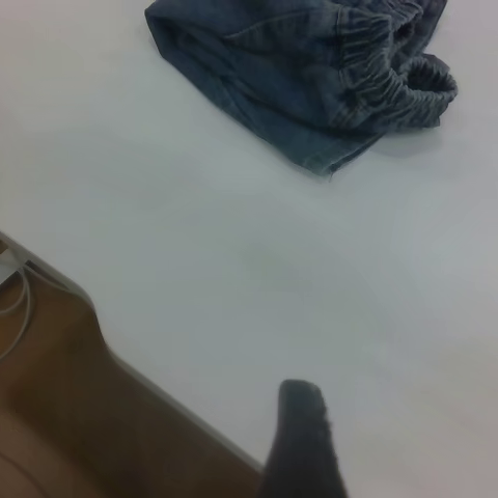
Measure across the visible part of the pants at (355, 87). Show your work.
True span ≈ 22.5 cm
Edges: (196, 87), (457, 87)
Apparent span = 457 - 196 = 261 px
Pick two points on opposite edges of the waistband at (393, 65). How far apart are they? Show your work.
True span ≈ 8.3 cm
Edges: (340, 63), (446, 68)
Apparent span = √((446 - 340)² + (68 - 63)²) = 106 px
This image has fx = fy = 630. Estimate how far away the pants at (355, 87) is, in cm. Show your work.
Distance = focal length · true span / apparent span = 630 · 22.5 / 261 = 54.3 cm
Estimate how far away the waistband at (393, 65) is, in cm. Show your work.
Distance = focal length · true span / apparent span = 630 · 8.3 / 106 = 49.3 cm
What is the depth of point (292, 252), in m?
0.486
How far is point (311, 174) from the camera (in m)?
0.529
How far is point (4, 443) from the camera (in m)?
1.240
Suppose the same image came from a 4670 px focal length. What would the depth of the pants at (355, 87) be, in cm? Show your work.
Distance = focal length · true span / apparent span = 4670 · 22.5 / 261 = 402.6 cm
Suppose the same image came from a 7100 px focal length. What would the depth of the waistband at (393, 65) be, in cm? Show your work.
Distance = focal length · true span / apparent span = 7100 · 8.3 / 106 = 555.9 cm
